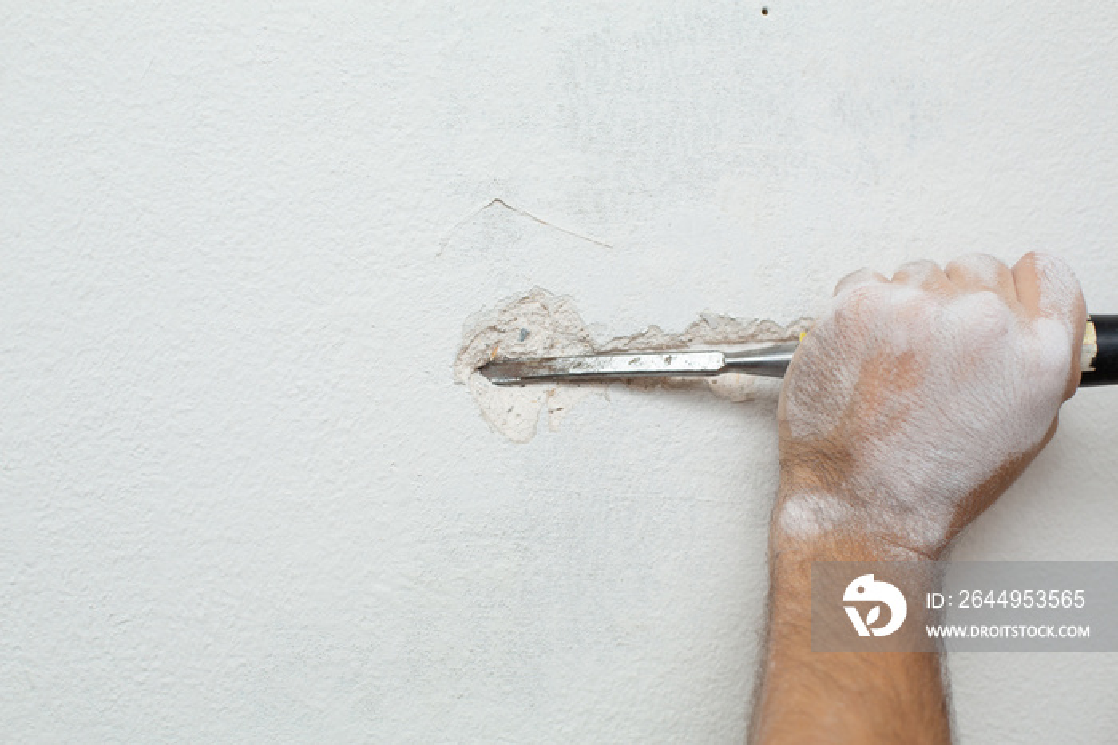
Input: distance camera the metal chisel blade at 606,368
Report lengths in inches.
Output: 17.9 inches
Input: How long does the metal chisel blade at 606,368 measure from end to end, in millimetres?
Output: 110 millimetres
